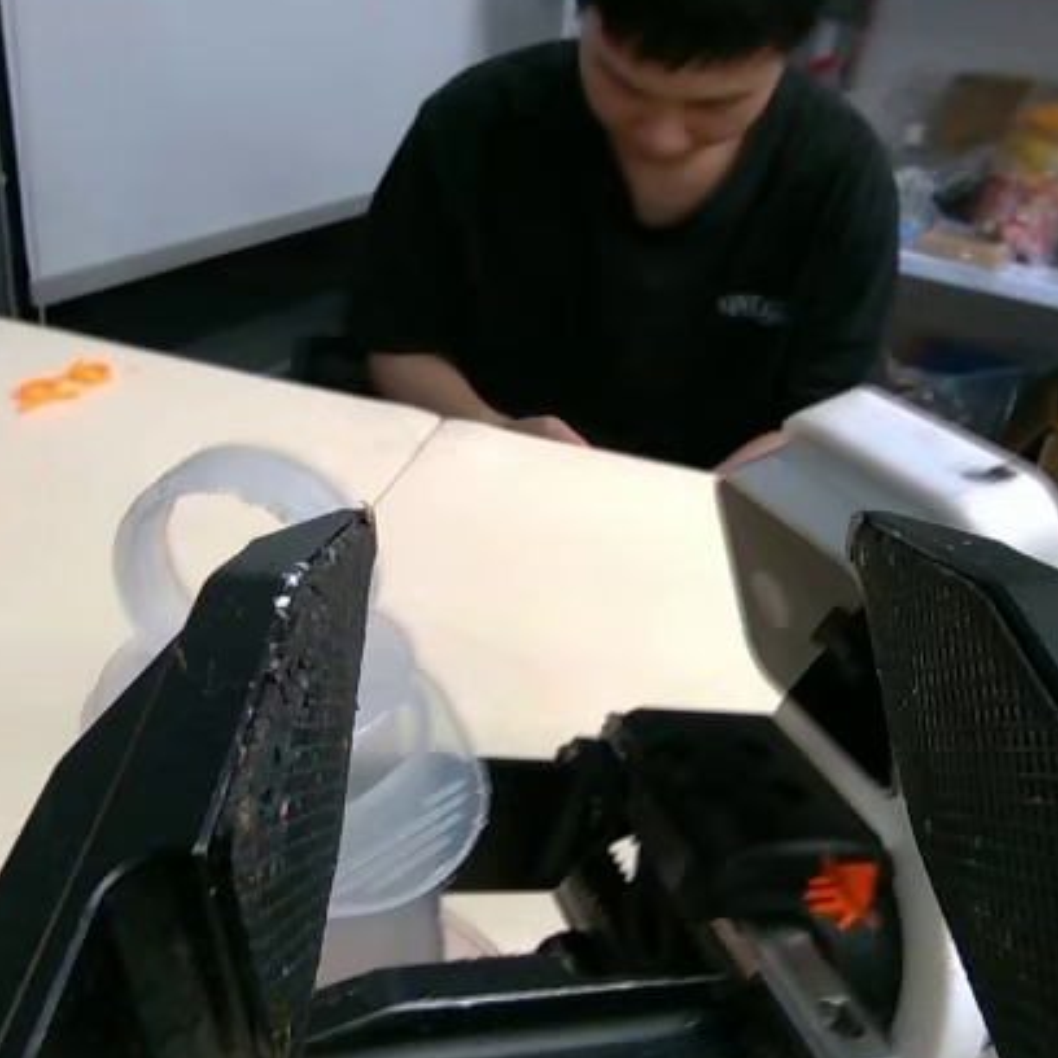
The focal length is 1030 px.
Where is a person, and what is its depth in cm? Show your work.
Pixel: (704, 180)
Opposite edges: (395, 154), (882, 154)
Span in the image = 882 − 395 = 487 px
Actual span ≈ 43.0 cm
Depth = focal length × actual span ÷ span in the image = 1030 × 43.0 ÷ 487 = 90.9 cm
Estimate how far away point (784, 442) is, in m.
0.16
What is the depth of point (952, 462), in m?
0.13
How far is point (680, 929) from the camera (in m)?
0.15
